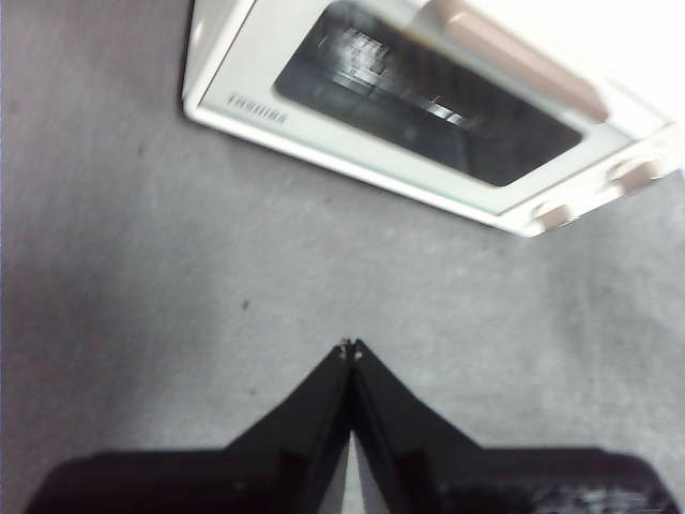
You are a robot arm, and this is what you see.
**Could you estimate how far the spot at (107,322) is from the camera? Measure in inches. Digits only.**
10.9

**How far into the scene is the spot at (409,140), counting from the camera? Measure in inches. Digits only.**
14.5

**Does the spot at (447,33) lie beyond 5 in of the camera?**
yes

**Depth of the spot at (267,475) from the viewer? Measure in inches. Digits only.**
2.1

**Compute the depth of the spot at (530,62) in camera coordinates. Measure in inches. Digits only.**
10.9

